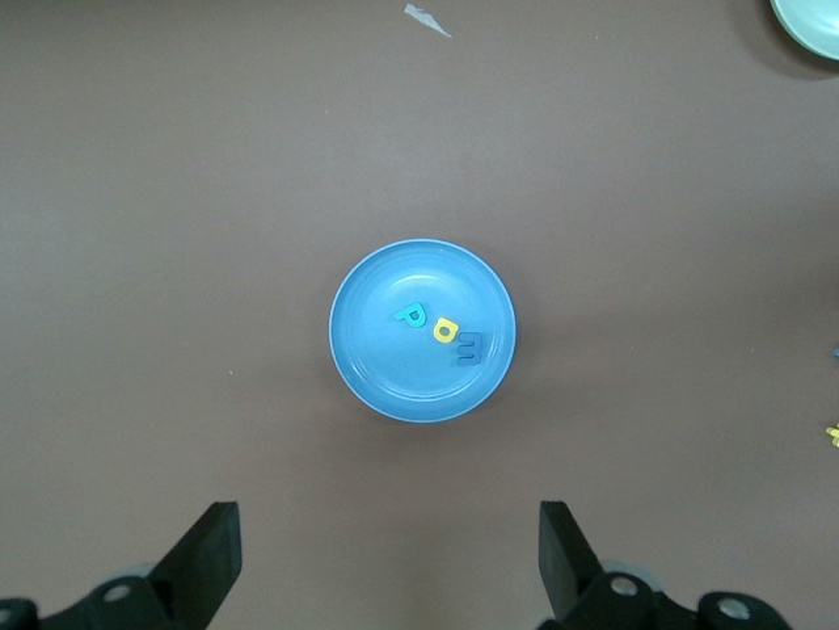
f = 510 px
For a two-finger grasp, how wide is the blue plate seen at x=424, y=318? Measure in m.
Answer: roughly 0.196 meters
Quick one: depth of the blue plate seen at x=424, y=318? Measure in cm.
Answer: roughly 55.0 centimeters
